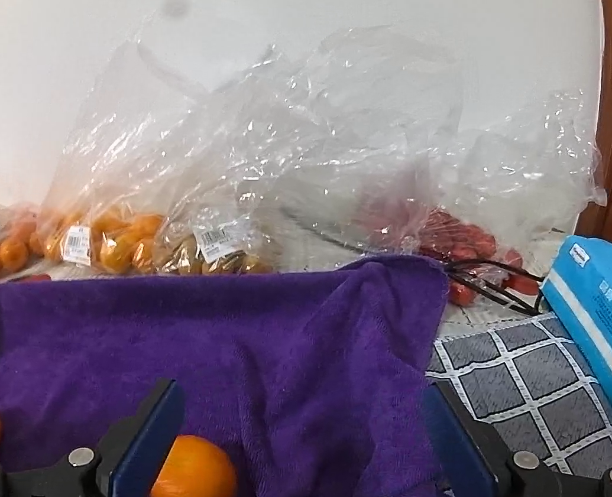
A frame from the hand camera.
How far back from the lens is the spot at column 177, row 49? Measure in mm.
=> 332
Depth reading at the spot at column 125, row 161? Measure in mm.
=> 322
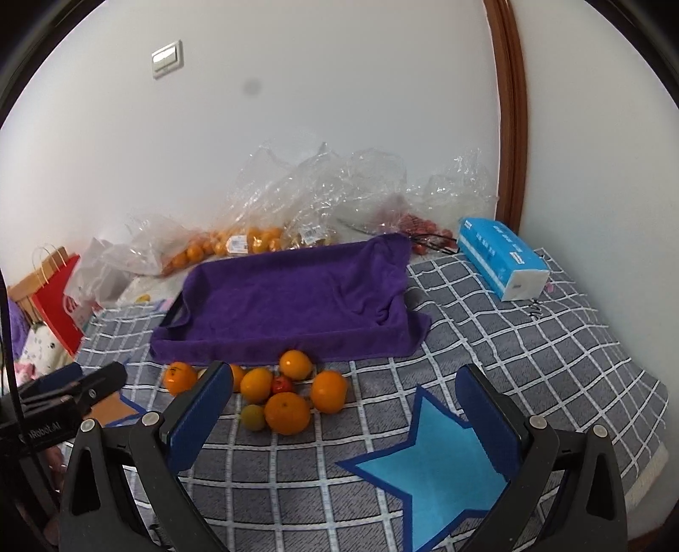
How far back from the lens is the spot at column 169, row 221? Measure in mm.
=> 447
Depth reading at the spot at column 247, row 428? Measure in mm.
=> 213
